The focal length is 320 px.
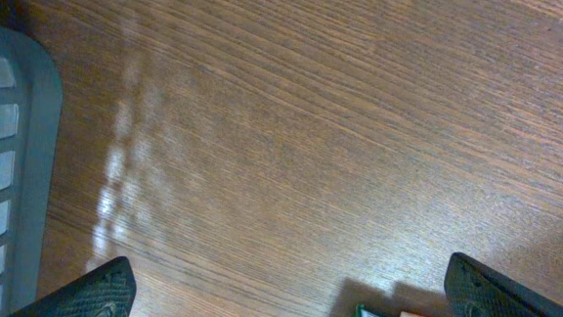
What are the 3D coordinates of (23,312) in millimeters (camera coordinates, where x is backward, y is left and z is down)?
(-65, 52, 31)

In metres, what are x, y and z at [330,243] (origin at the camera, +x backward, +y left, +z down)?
(-0.233, -0.037, 0.062)

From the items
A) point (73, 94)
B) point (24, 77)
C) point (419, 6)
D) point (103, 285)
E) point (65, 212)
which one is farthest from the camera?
point (65, 212)

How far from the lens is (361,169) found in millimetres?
216

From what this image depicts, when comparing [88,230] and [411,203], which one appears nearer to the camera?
[411,203]

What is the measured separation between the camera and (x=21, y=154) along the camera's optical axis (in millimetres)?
216

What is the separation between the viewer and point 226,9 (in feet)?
0.68

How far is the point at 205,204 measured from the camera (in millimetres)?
244

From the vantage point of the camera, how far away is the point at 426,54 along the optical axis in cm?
19.1

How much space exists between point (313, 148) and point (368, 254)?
0.09 m

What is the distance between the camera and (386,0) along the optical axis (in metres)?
0.19

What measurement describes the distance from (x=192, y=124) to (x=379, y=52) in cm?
13.7

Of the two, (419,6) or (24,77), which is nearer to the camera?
(419,6)

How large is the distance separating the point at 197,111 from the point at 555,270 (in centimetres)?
27.0

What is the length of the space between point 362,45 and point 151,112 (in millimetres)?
154

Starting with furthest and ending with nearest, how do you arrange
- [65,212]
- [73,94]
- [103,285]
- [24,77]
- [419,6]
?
[65,212] → [73,94] → [24,77] → [419,6] → [103,285]

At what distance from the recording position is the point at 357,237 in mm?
227

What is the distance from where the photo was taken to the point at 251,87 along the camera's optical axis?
21.6 centimetres

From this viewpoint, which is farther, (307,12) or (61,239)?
(61,239)

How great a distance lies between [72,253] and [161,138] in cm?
14.2

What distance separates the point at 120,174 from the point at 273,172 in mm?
123

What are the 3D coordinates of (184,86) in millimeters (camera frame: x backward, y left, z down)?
(-225, 68, -50)

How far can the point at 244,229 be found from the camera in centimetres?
24.3
